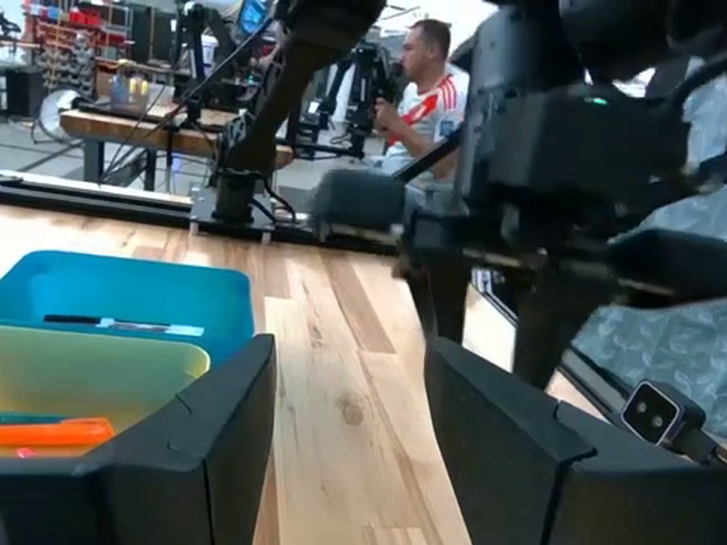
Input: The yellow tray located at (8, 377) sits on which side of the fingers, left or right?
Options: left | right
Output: left
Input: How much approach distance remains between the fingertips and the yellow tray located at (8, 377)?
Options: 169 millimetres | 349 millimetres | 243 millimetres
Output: 169 millimetres
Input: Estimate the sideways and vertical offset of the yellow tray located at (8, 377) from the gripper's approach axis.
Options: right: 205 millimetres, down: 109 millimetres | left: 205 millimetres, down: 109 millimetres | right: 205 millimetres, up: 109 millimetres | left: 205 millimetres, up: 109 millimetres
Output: left: 205 millimetres, down: 109 millimetres
